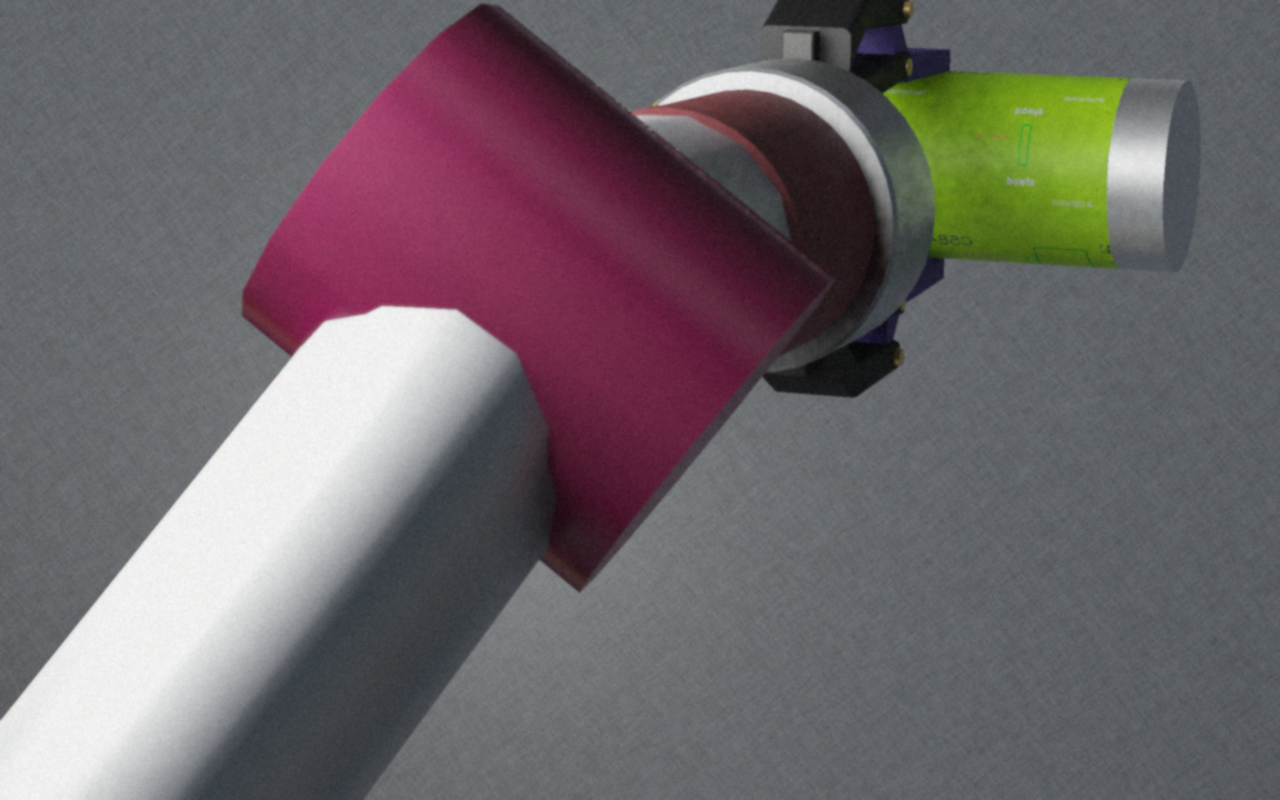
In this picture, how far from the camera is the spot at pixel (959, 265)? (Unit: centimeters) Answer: 182.5 cm
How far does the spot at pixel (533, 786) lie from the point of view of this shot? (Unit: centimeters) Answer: 180.1 cm
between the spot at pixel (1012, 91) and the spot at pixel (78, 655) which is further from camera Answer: the spot at pixel (1012, 91)
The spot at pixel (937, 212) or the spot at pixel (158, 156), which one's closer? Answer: the spot at pixel (937, 212)
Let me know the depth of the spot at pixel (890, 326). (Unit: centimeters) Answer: 83.2 cm
